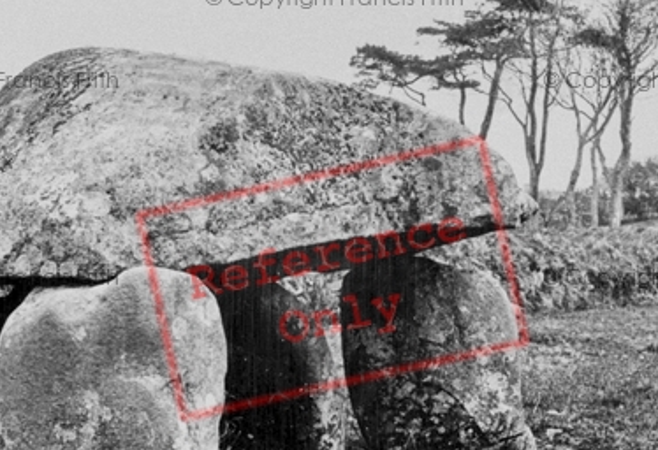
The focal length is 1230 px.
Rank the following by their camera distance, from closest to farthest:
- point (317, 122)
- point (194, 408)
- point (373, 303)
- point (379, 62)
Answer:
point (194, 408)
point (317, 122)
point (373, 303)
point (379, 62)

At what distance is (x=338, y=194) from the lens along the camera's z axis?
7593mm

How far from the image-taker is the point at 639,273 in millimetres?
22342

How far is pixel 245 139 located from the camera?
7.30 metres

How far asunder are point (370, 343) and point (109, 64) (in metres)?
2.89

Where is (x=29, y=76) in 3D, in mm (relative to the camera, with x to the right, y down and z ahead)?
(-1964, -972, 8118)

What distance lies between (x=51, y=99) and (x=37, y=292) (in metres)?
1.50

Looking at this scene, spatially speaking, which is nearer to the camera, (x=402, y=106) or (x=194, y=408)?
(x=194, y=408)

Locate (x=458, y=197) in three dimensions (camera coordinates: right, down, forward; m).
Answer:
(0.85, -0.18, 8.08)

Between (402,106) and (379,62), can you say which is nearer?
(402,106)

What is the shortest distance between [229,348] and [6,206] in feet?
7.16

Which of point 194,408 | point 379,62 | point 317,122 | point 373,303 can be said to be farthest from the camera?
point 379,62

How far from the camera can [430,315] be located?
8954 millimetres

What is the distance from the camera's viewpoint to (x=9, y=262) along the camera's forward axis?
674cm

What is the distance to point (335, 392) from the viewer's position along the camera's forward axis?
8520 mm

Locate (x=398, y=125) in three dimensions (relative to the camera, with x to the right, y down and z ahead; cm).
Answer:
(45, -65, 806)

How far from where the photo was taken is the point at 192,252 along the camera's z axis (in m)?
6.86

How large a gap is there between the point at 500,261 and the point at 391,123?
13.3 metres

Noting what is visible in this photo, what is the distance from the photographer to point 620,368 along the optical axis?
13.9 meters

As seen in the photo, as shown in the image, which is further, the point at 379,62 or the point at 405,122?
the point at 379,62

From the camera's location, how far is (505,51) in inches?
1448

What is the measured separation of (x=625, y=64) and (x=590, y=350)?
78.3 feet

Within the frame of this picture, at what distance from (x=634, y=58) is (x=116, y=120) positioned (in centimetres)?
3294
